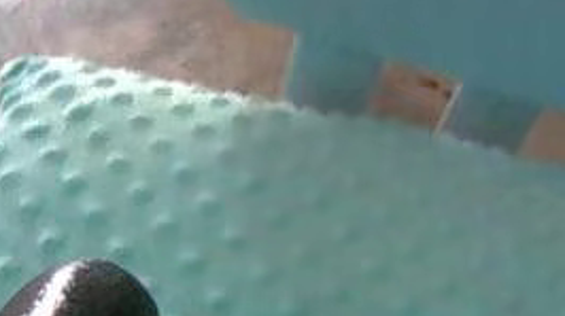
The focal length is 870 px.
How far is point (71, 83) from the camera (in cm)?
40.4
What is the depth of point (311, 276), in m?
0.351
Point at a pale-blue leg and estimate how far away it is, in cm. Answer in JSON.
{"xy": [330, 77], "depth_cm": 45.2}
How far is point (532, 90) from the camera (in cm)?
44.5
